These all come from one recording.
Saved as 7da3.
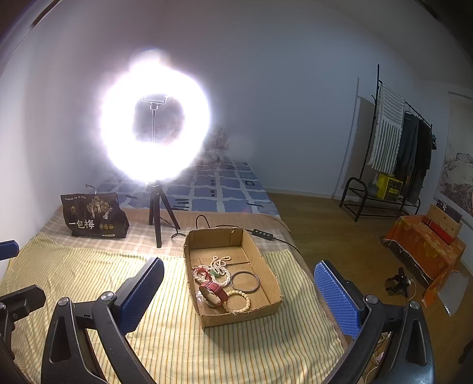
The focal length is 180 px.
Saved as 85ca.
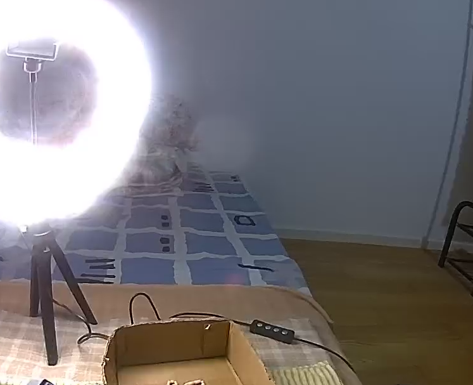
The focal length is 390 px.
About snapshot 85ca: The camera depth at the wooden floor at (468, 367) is 103.1 cm.
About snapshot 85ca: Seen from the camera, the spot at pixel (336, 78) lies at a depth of 177.5 cm.
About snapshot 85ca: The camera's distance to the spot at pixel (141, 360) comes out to 46.7 cm.
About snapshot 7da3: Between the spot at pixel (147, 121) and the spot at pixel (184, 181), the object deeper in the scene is the spot at pixel (184, 181).
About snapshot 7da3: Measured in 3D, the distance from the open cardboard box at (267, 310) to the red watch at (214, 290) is 11.0 cm.
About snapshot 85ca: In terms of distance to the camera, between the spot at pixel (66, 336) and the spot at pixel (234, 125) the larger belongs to the spot at pixel (234, 125).
